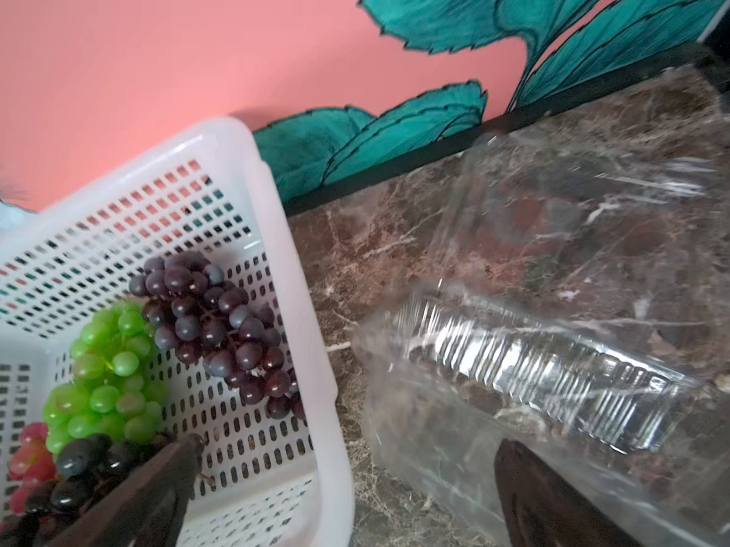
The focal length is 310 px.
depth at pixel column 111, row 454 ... 7.1 in
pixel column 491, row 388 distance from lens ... 8.7 in
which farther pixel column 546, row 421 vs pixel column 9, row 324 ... pixel column 9, row 324
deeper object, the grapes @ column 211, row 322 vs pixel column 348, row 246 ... pixel column 348, row 246
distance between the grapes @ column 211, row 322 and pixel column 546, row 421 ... 9.6 in
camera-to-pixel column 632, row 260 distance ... 9.2 in
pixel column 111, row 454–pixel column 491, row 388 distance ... 10.0 in
